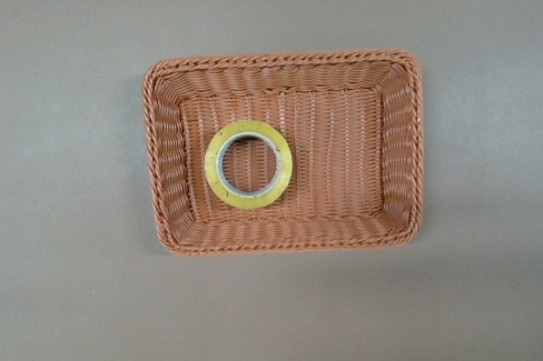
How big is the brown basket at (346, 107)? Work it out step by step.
Real size: about 34.4 cm
Edges: (148, 157), (421, 146)
Apparent size = sqrt((421 - 148)^2 + (157 - 146)^2) = 273 px
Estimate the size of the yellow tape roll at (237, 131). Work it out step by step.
Real size: about 11.2 cm
Edges: (248, 120), (248, 209)
Apparent size = 209 - 120 = 89 px
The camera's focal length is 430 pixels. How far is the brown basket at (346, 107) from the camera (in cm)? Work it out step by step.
Distance from the camera = focal length * real size / apparent size = 430 * 34.4 / 273 = 54.2 cm
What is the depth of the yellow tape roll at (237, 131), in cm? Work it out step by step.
Distance from the camera = focal length * real size / apparent size = 430 * 11.2 / 89 = 54.1 cm
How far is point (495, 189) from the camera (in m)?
0.614
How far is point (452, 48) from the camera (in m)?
0.579
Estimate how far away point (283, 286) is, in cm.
63.7
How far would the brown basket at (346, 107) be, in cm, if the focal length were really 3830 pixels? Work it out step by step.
Distance from the camera = focal length * real size / apparent size = 3830 * 34.4 / 273 = 482.6 cm
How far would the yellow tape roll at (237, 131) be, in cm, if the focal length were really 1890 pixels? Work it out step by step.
Distance from the camera = focal length * real size / apparent size = 1890 * 11.2 / 89 = 237.8 cm
